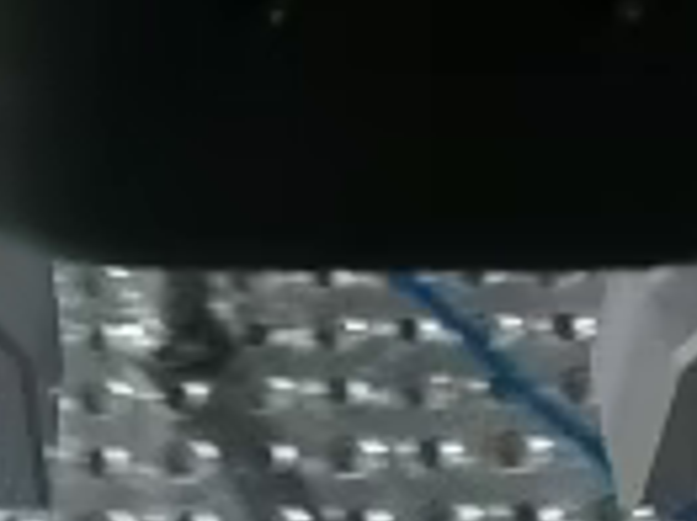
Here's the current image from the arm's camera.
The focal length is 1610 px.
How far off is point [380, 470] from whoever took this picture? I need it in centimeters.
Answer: 26.9 centimeters
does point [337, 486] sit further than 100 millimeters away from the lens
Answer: Yes
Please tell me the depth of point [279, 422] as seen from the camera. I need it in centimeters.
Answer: 27.4 centimeters
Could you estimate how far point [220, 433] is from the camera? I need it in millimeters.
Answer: 272 millimeters
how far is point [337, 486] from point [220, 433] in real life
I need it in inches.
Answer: 0.9 inches
